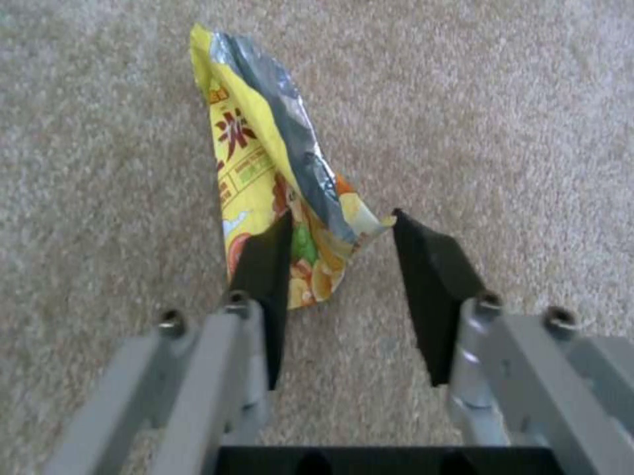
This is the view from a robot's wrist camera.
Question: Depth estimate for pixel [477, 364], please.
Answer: 83 millimetres

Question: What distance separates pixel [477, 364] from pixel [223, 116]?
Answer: 127 millimetres

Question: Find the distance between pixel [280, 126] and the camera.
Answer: 127 millimetres

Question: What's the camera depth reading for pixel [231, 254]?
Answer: 141 millimetres

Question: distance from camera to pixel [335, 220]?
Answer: 123 millimetres

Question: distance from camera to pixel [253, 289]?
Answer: 90 millimetres

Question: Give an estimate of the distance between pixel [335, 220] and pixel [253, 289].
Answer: 44 millimetres

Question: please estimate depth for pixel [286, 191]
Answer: 139 millimetres

